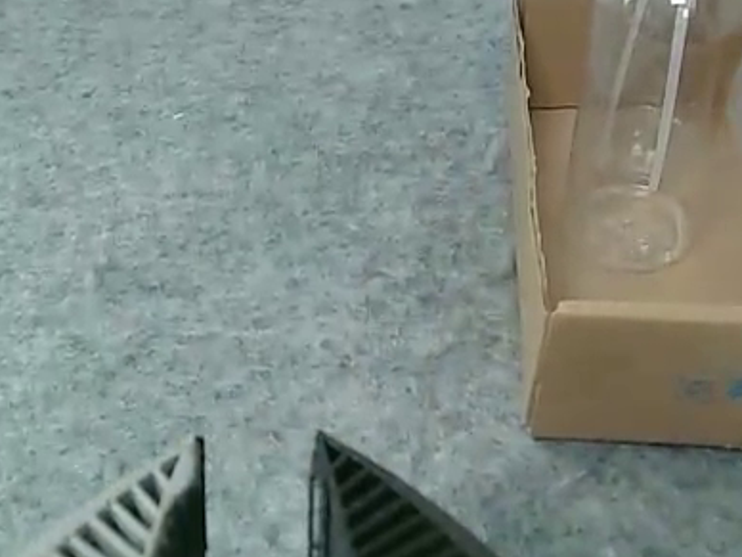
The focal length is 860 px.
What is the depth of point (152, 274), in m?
0.304
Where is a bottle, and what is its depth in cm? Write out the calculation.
Pixel: (681, 4)
Opposite edges: (592, 33), (730, 79)
Size in pixels = sqrt((730 - 592)**2 + (79 - 33)**2) = 145 px
True size ~ 3.8 cm
Distance from the camera = focal length * true size / size in pixels = 860 * 3.8 / 145 = 22.5 cm
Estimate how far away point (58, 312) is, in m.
0.298
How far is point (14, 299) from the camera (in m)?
0.305
